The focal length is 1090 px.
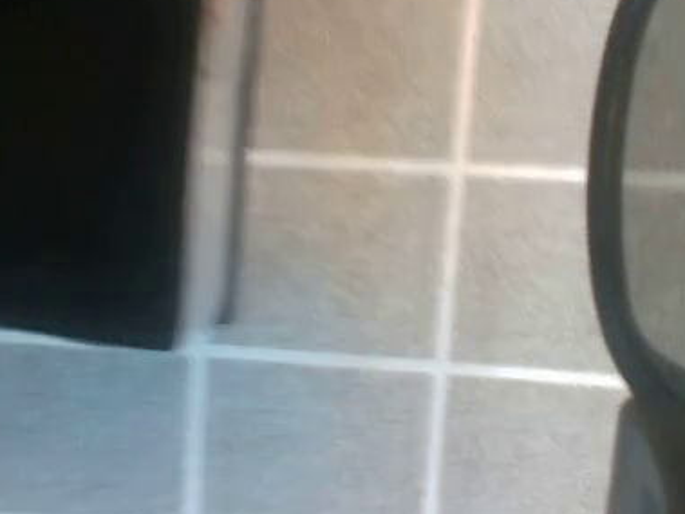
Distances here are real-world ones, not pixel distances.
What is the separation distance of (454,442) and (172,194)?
7.9 cm

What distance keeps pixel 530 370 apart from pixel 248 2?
91 mm

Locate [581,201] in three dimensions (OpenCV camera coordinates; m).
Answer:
(0.046, -0.011, 0.214)

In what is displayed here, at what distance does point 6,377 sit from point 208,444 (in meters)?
0.046

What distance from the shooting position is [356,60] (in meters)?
0.217

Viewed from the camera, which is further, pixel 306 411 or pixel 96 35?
pixel 306 411

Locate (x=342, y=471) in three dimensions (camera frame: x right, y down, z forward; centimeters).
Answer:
(0.0, 4.4, 22.5)

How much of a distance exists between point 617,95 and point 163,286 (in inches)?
3.61

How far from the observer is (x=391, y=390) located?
22.2cm

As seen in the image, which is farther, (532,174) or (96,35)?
(532,174)

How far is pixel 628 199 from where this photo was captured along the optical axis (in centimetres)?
21.2

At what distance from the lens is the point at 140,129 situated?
7.30 inches

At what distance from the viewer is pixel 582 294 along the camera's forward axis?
215 mm

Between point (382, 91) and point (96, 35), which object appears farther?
point (382, 91)

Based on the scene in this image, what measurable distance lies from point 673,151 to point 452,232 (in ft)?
0.145

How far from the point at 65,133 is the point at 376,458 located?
9.0 cm

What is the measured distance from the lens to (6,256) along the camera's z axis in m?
0.190

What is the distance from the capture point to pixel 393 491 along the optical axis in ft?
0.734

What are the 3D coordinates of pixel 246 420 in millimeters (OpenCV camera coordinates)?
(-20, 34, 227)

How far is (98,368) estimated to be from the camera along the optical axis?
230 mm

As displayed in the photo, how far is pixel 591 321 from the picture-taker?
0.215 m
